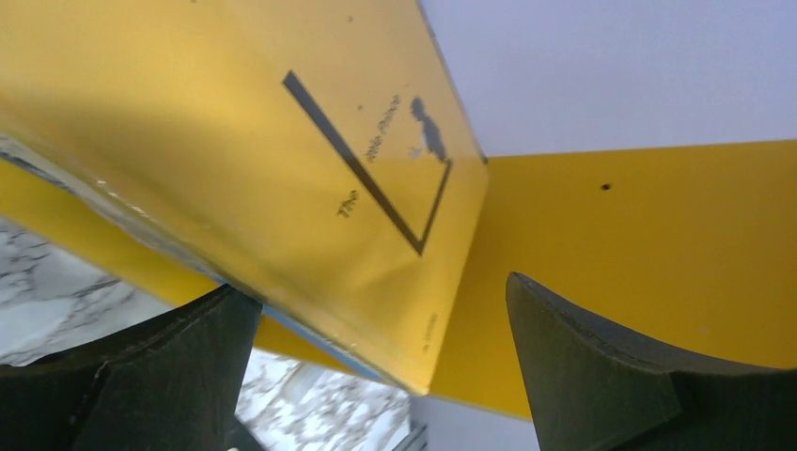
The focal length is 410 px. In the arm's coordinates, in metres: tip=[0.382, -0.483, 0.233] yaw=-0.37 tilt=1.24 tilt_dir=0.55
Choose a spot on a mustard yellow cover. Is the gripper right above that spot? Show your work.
Mustard yellow cover: pixel (250, 122)
Where the gripper would land: (353, 279)
Offset right in the picture: about -0.048 m
Offset up in the picture: about 0.049 m
Picture right, in the arm's axes = (cos(yaw), sin(yaw)) = (cos(-0.37), sin(-0.37)) = (0.932, -0.362)
Picture up, in the arm's axes = (-sin(yaw), cos(yaw)) = (0.362, 0.932)
Move = offset right * picture right + offset up * picture up = -0.048 * (0.932, -0.362) + 0.049 * (0.362, 0.932) = (-0.027, 0.063) m
Target = tip + move = (0.382, -0.483) + (-0.027, 0.063) = (0.355, -0.420) m
Distance to move = sqrt((-0.027)^2 + 0.063^2) = 0.069 m
Lined up (within 0.02 m)? 0.069 >= 0.02, so no
